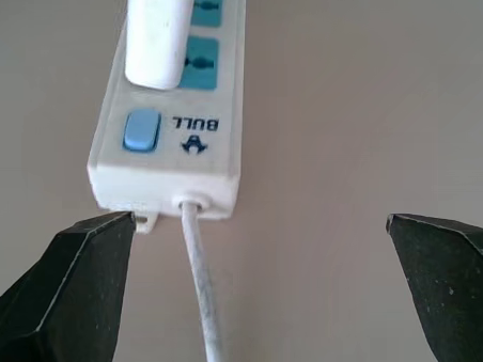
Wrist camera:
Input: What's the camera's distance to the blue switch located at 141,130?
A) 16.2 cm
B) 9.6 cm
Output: A
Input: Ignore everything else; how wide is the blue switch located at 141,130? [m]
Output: 0.013 m
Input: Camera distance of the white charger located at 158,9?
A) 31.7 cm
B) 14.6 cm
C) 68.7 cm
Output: B
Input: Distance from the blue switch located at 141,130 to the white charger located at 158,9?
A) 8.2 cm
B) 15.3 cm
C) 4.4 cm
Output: C
